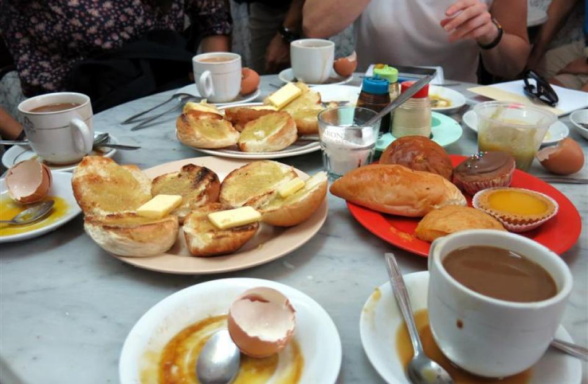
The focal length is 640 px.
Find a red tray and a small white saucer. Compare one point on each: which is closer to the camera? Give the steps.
Red tray: pixel (542, 234), depth ~ 57.8 cm
Small white saucer: pixel (391, 319), depth ~ 47.6 cm
Depths: 47.6 < 57.8
Closer to the camera: small white saucer
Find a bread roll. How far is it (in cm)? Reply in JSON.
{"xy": [397, 190], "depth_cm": 60.6}
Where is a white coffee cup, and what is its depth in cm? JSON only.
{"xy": [489, 316], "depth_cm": 40.8}
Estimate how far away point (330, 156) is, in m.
0.708
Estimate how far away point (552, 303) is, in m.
0.402
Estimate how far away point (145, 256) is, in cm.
54.9
